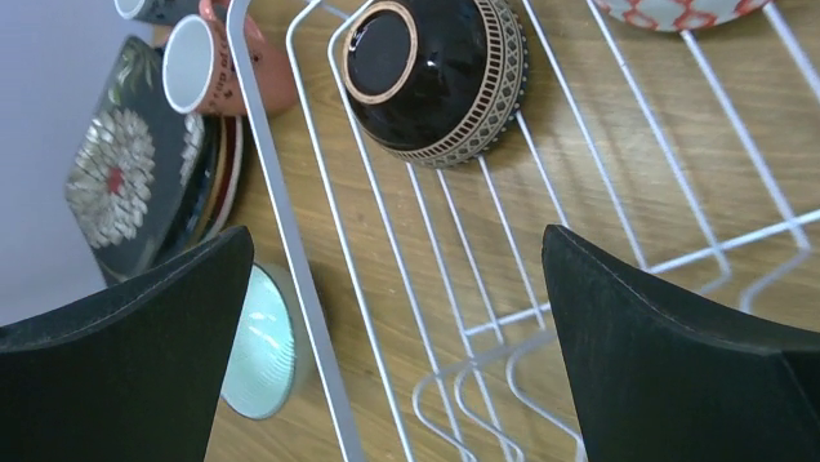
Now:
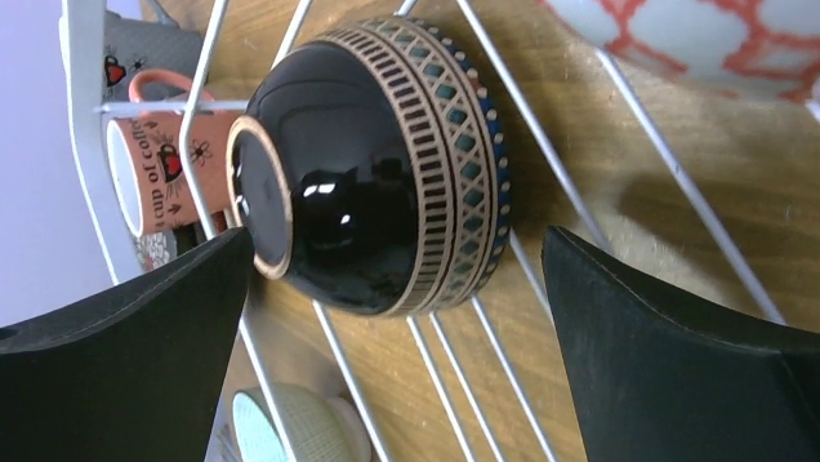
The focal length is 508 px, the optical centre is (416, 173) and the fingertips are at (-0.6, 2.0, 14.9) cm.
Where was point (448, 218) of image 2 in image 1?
[492, 95]
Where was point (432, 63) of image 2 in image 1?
[502, 13]
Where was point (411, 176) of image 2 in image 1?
[484, 65]
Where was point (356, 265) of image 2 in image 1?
[417, 112]
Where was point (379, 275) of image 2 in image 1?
[424, 123]
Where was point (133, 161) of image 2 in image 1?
[213, 46]
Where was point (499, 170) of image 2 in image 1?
[521, 82]
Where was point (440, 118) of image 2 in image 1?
[505, 42]
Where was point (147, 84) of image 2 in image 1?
[214, 3]
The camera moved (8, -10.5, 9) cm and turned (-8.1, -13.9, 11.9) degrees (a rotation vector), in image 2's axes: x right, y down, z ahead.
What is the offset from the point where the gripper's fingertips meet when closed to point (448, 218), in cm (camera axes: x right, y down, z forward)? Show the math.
Match in image 1: (492, 95)
Lens distortion: small
With the camera's turn undone = (492, 95) rotated by (8.1, 13.9, -11.9) degrees = (602, -18)
Shift in y = -18 - 218 = -236 px
Pixels from centre = -18 - 173 = -191 px
Depth = (focal length * move down - pixels from centre * move ahead) / shift = (508 * (-10.5) - (-191) * 9) / (-236) = (-5334 - (-1719)) / (-236) = -3615 / (-236) = 15.3 cm
Right of the camera = (x - centre x) * depth / focal length = (448 - 416) * 15.3 / 508 = 1.0 cm
Down from the camera = (y - centre y) * depth / focal length = (218 - 173) * 15.3 / 508 = 1.4 cm
From the fingertips = (right, down, depth) - fingertips = (1.0, 1.4, 15.3) - (-0.6, 2.0, 14.9) = (1.6, -0.6, 0.4) cm
Between the fingers? maybe
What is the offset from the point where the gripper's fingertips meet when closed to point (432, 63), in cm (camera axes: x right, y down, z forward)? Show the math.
Match in image 1: (502, 13)
Lens distortion: small
With the camera's turn undone = (502, 13) rotated by (8.1, 13.9, -11.9) degrees = (597, -115)
Shift in y = -115 - 63 = -178 px
Pixels from centre = -115 - 173 = -288 px
Depth = (focal length * move down - pixels from centre * move ahead) / shift = (508 * (-10.5) - (-288) * 9) / (-178) = (-5334 - (-2592)) / (-178) = -2742 / (-178) = 15.4 cm
Right of the camera = (x - centre x) * depth / focal length = (432 - 416) * 15.4 / 508 = 0.5 cm
Down from the camera = (y - centre y) * depth / focal length = (63 - 173) * 15.4 / 508 = -3.3 cm
From the fingertips = (right, down, depth) - fingertips = (0.5, -3.3, 15.4) - (-0.6, 2.0, 14.9) = (1.1, -5.3, 0.5) cm
Between the fingers? no
